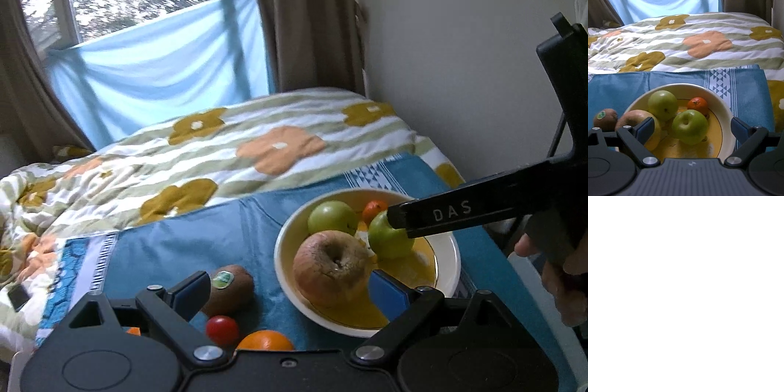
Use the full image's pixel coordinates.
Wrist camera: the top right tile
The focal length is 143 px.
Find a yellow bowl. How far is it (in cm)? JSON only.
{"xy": [726, 113], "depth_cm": 22.6}
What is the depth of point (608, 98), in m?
0.33
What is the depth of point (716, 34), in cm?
85.8
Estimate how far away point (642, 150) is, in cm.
6.5
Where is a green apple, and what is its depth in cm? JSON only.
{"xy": [690, 126], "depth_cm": 19.7}
